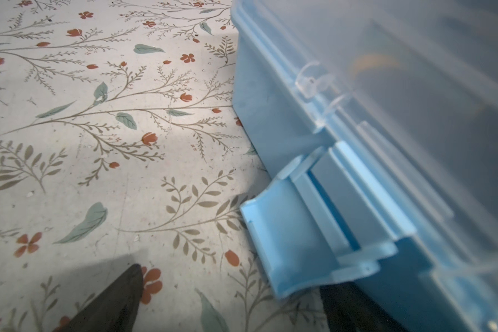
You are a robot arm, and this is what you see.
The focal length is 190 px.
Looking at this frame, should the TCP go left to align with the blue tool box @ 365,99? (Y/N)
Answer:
N
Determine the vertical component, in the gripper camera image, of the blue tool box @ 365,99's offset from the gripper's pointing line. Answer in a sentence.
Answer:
Aligning the fingers with the blue tool box @ 365,99, as seen in the wrist camera, takes a vertical move of 7.8 cm up.
